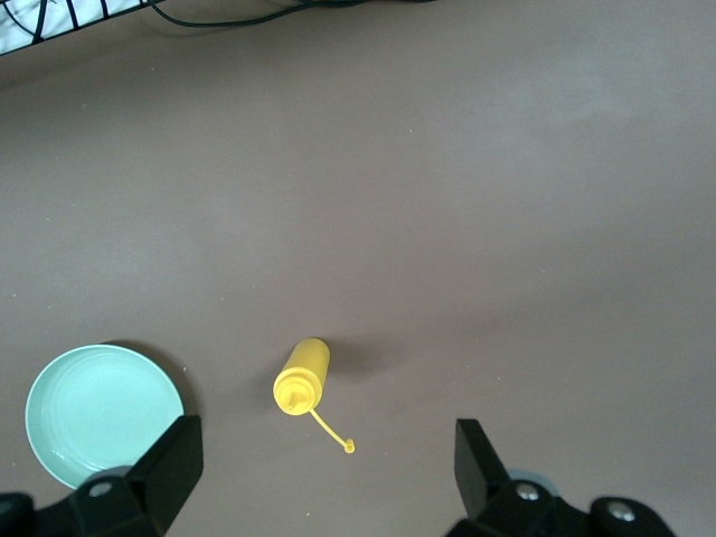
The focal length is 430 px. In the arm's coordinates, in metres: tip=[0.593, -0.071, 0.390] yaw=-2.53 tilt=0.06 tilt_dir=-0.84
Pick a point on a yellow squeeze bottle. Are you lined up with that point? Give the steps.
Yellow squeeze bottle: pixel (299, 383)
Spot straight below the gripper: (351, 300)
Offset right in the image ≈ -0.049 m
Offset up in the image ≈ -0.062 m
Image right, in the arm's axes = (cos(yaw), sin(yaw)) = (cos(-2.53), sin(-2.53)) = (-0.819, -0.574)
Image up, in the arm's axes = (-sin(yaw), cos(yaw)) = (0.574, -0.819)
Move = offset right · image right + offset up · image up = -0.049 · (-0.819, -0.574) + (-0.062) · (0.574, -0.819) = (0.005, 0.079) m
New position = tip + move = (0.593, -0.071) + (0.005, 0.079) = (0.598, 0.008) m
Distance to move = √(0.005² + 0.079²) = 0.079 m
Lined up (within 0.02 m)? 0.079 ≥ 0.02, so no
